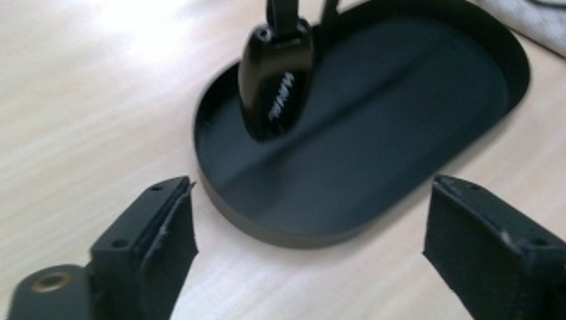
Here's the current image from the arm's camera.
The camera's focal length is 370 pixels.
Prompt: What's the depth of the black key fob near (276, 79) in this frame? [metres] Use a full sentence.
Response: Relative to the camera, the black key fob near (276, 79) sits at a depth of 0.191 metres.

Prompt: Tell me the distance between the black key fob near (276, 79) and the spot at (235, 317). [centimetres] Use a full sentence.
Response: Going straight from the black key fob near (276, 79) to the spot at (235, 317) covers 13.8 centimetres.

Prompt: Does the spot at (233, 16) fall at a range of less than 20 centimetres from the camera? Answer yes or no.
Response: No

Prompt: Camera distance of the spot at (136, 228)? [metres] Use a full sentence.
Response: Looking through the camera, the spot at (136, 228) is about 0.075 metres away.

